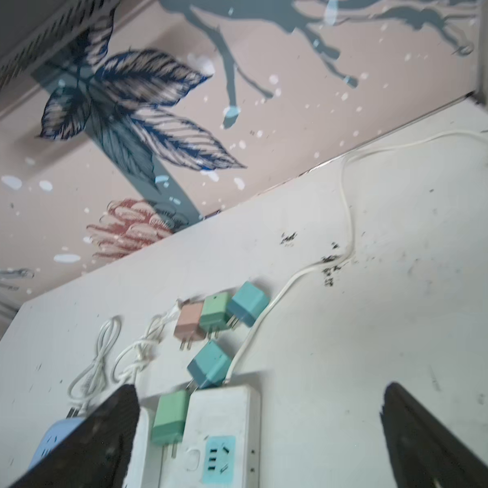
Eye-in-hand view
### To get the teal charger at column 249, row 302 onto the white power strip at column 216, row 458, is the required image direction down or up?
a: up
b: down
b

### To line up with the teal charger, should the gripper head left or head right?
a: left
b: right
a

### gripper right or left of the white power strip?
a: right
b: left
a

